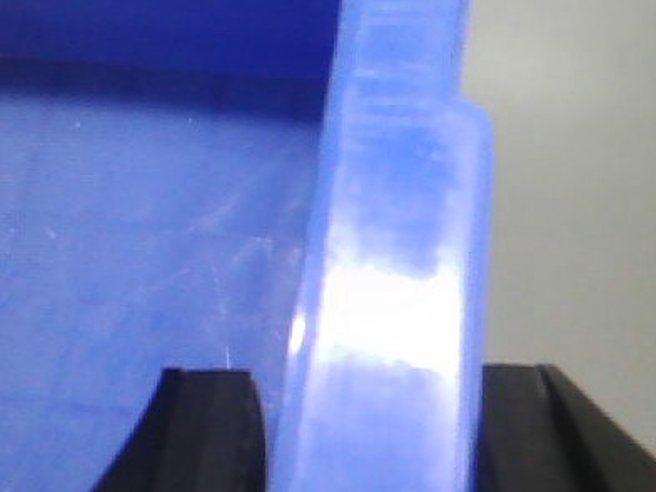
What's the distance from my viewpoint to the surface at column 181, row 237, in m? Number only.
0.277
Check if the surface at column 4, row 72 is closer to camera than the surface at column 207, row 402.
Nope
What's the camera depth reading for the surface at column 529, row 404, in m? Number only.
0.102
